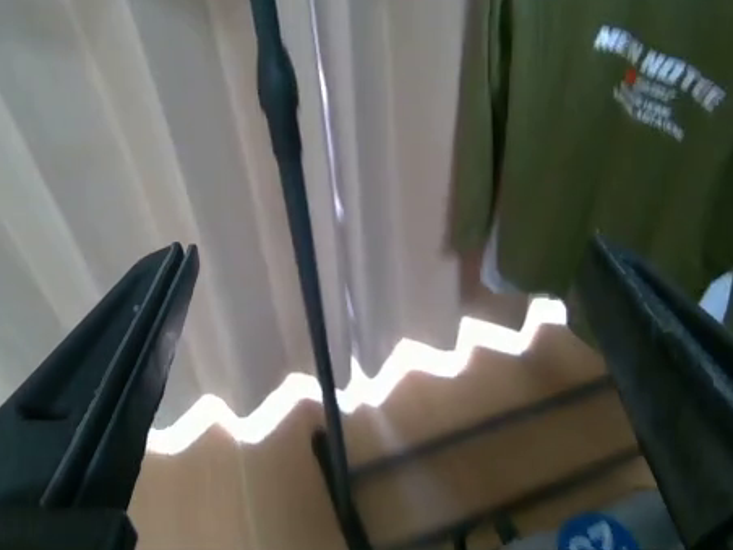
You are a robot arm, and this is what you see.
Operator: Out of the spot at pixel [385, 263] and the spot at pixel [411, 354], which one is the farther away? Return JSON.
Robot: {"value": "spot at pixel [411, 354]"}
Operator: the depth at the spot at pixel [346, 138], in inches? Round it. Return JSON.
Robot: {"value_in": 27}
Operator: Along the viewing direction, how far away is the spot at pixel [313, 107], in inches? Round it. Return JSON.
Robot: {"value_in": 26}
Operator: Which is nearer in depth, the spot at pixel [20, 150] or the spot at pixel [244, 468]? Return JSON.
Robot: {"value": "spot at pixel [20, 150]"}
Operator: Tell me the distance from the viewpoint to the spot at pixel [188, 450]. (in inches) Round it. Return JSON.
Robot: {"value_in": 41}
